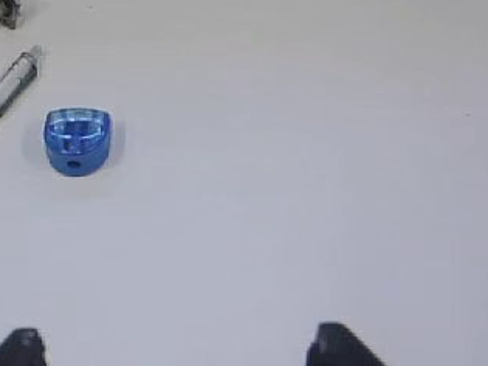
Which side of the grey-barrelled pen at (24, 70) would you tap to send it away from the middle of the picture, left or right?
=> Right
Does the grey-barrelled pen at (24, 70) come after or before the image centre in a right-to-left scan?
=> After
